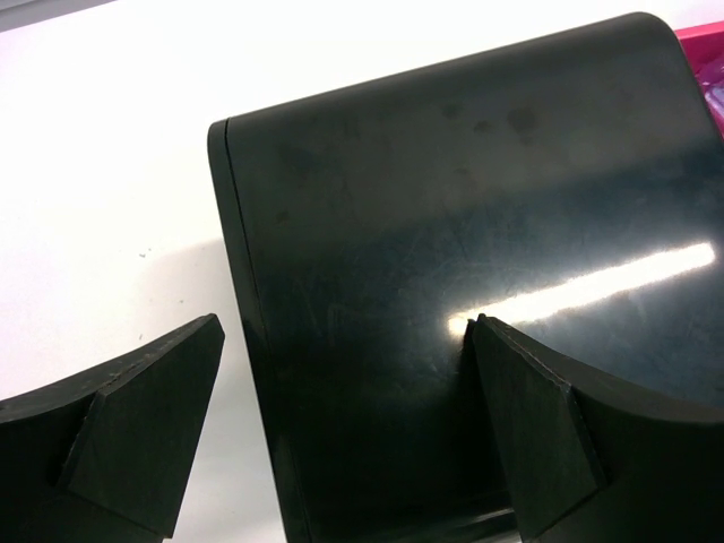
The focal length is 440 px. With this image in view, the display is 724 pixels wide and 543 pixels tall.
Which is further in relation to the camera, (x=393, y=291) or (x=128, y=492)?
(x=393, y=291)

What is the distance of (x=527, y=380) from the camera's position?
0.342ft

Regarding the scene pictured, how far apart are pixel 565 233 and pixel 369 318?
0.249ft

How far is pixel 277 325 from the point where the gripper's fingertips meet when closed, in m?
0.027

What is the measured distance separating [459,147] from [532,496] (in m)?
0.117

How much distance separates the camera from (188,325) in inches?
5.41

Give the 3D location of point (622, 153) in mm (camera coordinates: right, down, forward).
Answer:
(94, -44, 161)

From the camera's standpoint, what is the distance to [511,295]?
154 mm

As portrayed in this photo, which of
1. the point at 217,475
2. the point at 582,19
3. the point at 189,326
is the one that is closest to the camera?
the point at 189,326

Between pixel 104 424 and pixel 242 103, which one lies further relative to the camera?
pixel 242 103

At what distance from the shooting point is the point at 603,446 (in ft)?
0.234

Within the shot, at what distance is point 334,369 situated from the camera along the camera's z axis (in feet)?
0.507

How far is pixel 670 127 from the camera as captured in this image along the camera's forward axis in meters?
0.162

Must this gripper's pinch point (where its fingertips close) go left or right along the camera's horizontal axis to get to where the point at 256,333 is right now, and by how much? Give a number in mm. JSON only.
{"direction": "left", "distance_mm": 33}

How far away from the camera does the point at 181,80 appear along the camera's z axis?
0.387 m

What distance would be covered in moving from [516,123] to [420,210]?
50 mm

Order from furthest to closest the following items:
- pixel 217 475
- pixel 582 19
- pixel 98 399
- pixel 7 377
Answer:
pixel 582 19
pixel 7 377
pixel 217 475
pixel 98 399

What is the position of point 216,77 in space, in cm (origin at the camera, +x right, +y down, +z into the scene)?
(-13.1, -17.0, 38.6)

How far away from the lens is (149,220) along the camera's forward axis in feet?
1.190

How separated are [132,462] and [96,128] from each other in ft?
1.251

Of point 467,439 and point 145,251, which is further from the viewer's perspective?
point 145,251

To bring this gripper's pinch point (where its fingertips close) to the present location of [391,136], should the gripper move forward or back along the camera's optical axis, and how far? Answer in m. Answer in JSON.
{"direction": "forward", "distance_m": 0.020}

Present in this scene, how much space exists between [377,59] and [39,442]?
379 mm

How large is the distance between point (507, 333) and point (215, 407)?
0.882ft

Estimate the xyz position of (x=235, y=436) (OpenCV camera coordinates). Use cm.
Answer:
(-9.6, 12.1, 32.6)

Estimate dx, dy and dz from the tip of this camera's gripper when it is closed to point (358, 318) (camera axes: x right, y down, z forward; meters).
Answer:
(0.004, -0.002, 0.008)

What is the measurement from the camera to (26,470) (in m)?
0.065
